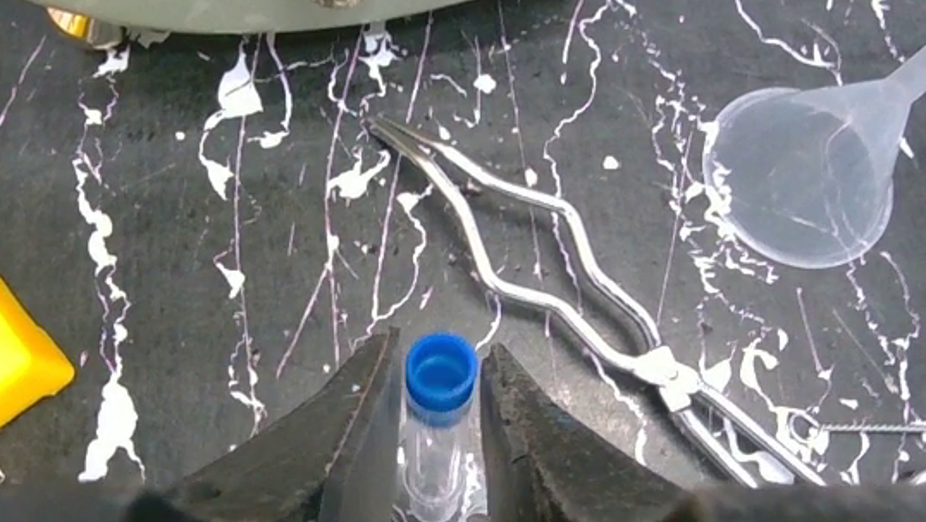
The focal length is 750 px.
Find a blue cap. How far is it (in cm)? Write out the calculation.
Pixel: (443, 367)
Edge pixels: (441, 333), (441, 424)
Size in the image = 424 - 333 = 91 px
Real size ≈ 1.7 cm
Depth = focal length · real size / size in the image = 750 · 1.7 / 91 = 14.0 cm
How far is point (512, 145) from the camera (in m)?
0.240
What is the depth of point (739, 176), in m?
0.241
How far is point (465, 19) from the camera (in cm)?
25.3
